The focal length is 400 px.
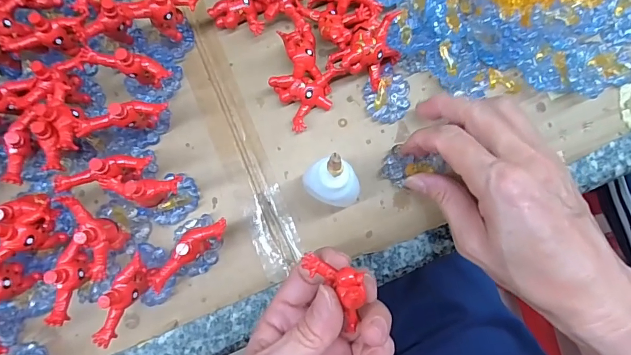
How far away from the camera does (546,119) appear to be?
0.899 ft

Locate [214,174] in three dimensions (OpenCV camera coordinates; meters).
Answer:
(-0.068, -0.002, 0.269)

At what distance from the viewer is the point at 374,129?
274mm

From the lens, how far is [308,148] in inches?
10.74

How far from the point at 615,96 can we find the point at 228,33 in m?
0.272

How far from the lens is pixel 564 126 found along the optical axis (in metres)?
0.274

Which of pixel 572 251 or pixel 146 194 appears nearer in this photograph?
pixel 572 251

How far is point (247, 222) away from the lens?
0.265m

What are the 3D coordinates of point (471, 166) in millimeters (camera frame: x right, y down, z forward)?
(80, -6, 207)

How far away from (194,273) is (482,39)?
241 mm

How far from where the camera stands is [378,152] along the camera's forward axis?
272 mm

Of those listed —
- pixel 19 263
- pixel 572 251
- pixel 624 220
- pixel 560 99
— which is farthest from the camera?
pixel 624 220

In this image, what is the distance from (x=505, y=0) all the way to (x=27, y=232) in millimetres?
326

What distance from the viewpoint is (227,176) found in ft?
0.882

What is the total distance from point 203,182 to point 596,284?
0.228m

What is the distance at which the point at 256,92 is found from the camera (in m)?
0.279

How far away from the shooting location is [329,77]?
0.878ft

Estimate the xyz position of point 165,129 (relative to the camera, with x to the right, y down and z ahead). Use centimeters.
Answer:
(-10.2, -3.3, 27.3)

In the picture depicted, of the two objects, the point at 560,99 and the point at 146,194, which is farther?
the point at 560,99

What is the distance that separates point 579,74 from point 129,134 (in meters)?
0.299

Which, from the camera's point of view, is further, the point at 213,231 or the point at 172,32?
the point at 172,32

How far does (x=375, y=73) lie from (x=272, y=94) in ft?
0.236

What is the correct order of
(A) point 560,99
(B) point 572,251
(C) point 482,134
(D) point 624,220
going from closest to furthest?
(B) point 572,251 → (C) point 482,134 → (A) point 560,99 → (D) point 624,220
